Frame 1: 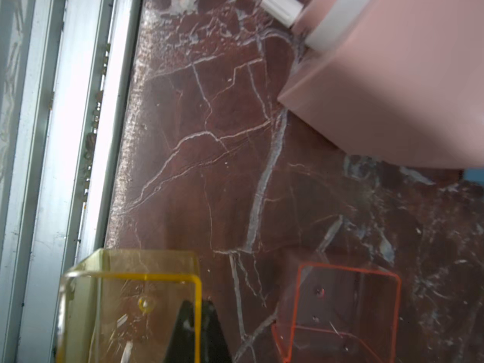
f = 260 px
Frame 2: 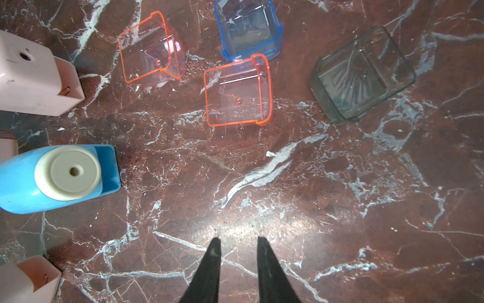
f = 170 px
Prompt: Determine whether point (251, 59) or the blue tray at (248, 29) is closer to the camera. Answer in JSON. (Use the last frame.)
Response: {"result": "point (251, 59)"}

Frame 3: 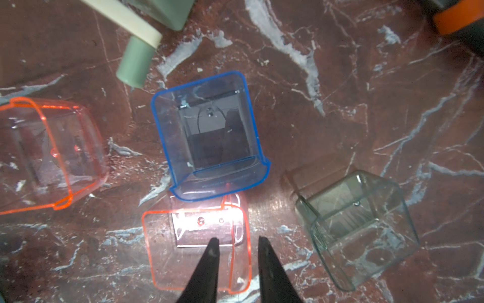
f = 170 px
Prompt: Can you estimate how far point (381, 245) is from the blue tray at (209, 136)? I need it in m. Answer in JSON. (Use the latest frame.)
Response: {"result_m": 0.158}

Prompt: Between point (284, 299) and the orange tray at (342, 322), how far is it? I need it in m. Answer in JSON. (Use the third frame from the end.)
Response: {"result_m": 0.038}

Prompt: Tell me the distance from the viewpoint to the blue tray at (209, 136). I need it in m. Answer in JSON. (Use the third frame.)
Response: {"result_m": 0.117}

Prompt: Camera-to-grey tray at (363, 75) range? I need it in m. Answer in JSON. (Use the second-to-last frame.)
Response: {"result_m": 0.154}

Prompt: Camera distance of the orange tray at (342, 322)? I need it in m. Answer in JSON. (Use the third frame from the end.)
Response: {"result_m": 0.179}

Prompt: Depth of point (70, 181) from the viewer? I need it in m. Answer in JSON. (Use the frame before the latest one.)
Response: {"result_m": 0.159}

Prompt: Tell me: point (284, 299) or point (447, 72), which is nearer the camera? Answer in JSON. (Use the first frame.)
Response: {"result": "point (447, 72)"}

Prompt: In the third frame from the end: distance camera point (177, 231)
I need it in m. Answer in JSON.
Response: {"result_m": 0.158}

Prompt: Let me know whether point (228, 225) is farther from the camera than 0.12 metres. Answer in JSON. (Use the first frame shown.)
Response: {"result": true}

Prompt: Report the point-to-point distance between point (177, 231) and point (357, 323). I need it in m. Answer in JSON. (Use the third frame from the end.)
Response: {"result_m": 0.123}

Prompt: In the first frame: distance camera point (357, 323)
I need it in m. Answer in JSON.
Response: {"result_m": 0.180}

